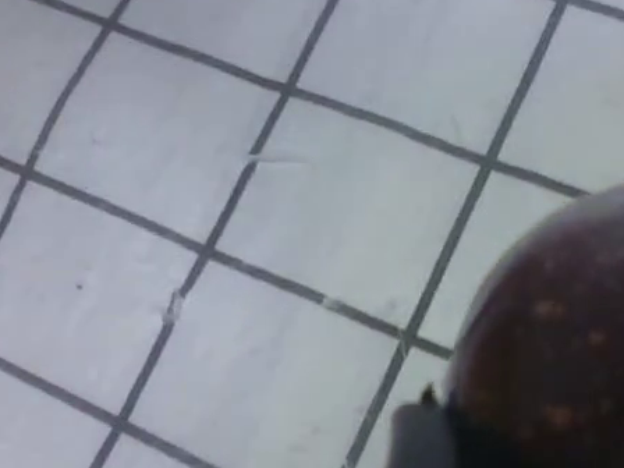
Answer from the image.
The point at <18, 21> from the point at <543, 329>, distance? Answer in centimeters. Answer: 24.4
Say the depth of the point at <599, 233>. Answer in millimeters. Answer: 106
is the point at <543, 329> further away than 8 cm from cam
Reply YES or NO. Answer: YES
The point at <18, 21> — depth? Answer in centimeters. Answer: 31.9
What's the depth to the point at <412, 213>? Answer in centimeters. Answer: 27.2
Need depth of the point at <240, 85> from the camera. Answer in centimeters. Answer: 29.5
